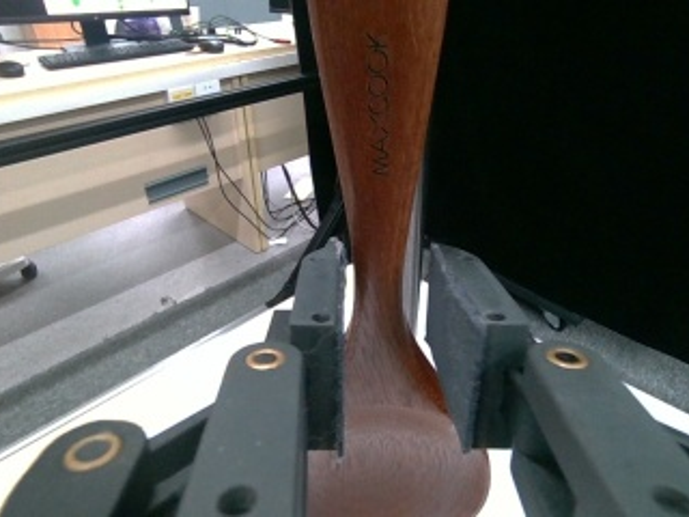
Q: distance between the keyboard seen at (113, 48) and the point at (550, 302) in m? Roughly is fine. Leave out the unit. 1.6
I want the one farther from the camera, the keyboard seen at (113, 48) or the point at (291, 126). point at (291, 126)
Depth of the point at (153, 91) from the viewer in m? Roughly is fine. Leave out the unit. 1.2
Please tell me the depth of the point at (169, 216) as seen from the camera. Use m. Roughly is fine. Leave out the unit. 2.0
